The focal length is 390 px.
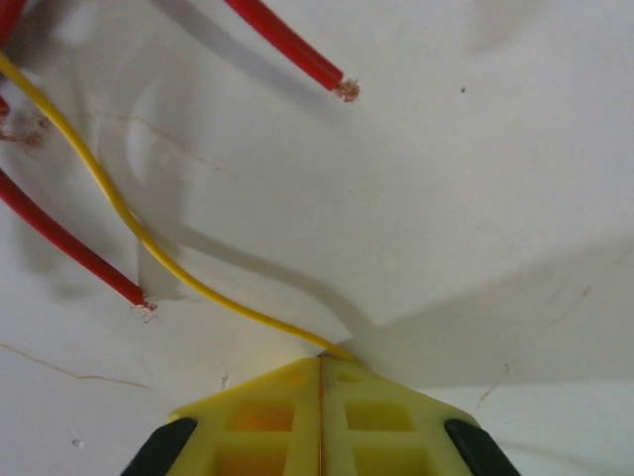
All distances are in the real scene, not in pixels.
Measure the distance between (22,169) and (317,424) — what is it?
6.9 centimetres

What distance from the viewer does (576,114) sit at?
2.53 inches

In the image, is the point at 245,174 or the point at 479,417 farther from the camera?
the point at 479,417

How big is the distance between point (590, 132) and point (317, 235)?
0.166 feet

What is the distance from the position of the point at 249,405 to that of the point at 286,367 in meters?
0.01

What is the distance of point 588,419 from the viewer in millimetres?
99

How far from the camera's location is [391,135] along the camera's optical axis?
0.07 metres

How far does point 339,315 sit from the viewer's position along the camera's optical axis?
8.5 cm

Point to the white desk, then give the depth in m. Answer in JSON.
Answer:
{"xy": [475, 149], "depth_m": 0.067}

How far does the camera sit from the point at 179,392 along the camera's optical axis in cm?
9.6

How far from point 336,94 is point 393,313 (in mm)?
47

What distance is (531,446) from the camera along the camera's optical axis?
10.5 centimetres

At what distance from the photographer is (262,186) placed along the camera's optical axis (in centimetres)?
7.1

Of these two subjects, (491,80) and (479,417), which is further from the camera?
(479,417)

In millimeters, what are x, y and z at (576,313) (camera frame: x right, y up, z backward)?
(57, -16, -84)

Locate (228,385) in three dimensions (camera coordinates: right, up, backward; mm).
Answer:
(-21, -36, -95)

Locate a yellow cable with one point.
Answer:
(129,223)

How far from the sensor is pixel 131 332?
88 mm
